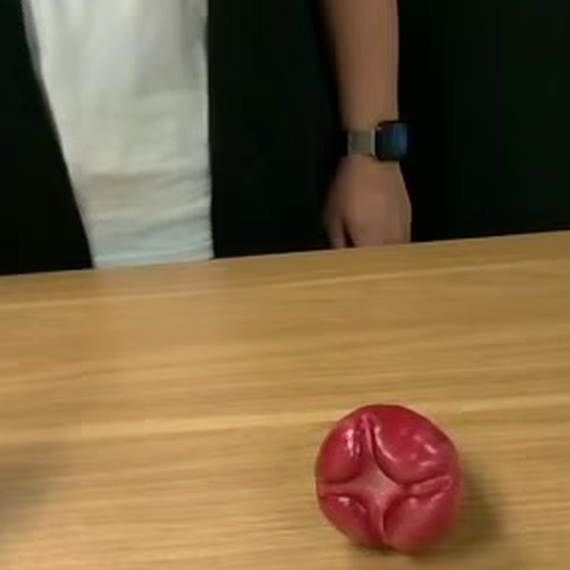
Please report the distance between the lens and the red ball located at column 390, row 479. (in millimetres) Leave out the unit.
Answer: 318
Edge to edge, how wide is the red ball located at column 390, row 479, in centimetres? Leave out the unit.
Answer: 6.2
